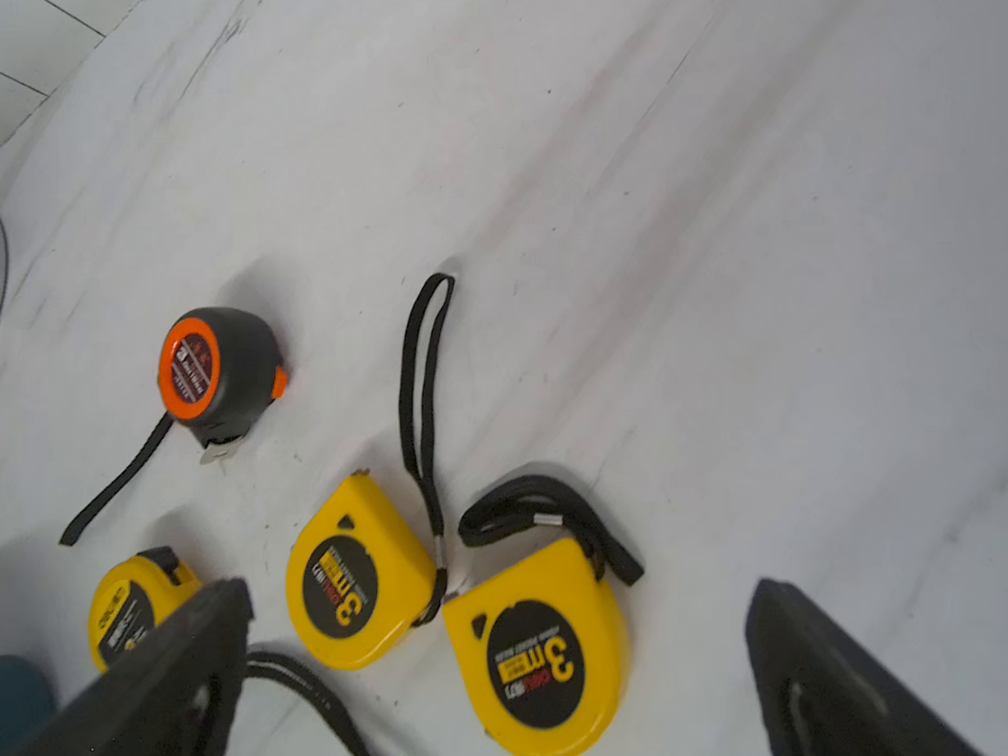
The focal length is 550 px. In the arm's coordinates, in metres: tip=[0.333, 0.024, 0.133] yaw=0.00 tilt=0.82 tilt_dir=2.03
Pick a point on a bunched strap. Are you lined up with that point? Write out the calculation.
Bunched strap: pixel (568, 500)
Where the gripper would land if it went straight down: (641, 527)
Error right in the image ≈ -0.025 m
Error up in the image ≈ 0.008 m
Image right, in the arm's axes = (cos(yaw), sin(yaw)) = (cos(0.00), sin(0.00)) = (1.000, 0.000)
Image up, in the arm's axes = (-sin(yaw), cos(yaw)) = (0.000, 1.000)
Move = error right · image right + error up · image up = -0.025 · (1.000, 0.000) + 0.008 · (0.000, 1.000) = (-0.025, 0.008) m
Target = tip + move = (0.333, 0.024) + (-0.025, 0.008) = (0.308, 0.032) m
Distance to move = √((-0.025)² + 0.008²) = 0.026 m
Lined up (within 0.02 m)? 0.026 ≥ 0.02, so no
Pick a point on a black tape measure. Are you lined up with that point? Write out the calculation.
Black tape measure: pixel (211, 364)
Where the gripper would land if it went straight down: (641, 527)
Error right in the image ≈ -0.183 m
Error up in the image ≈ 0.060 m
Image right, in the arm's axes = (cos(yaw), sin(yaw)) = (cos(0.00), sin(0.00)) = (1.000, 0.000)
Image up, in the arm's axes = (-sin(yaw), cos(yaw)) = (0.000, 1.000)
Move = error right · image right + error up · image up = -0.183 · (1.000, 0.000) + 0.060 · (0.000, 1.000) = (-0.183, 0.060) m
Target = tip + move = (0.333, 0.024) + (-0.183, 0.060) = (0.150, 0.084) m
Distance to move = √((-0.183)² + 0.060²) = 0.193 m
Lined up (within 0.02 m)? 0.193 ≥ 0.02, so no
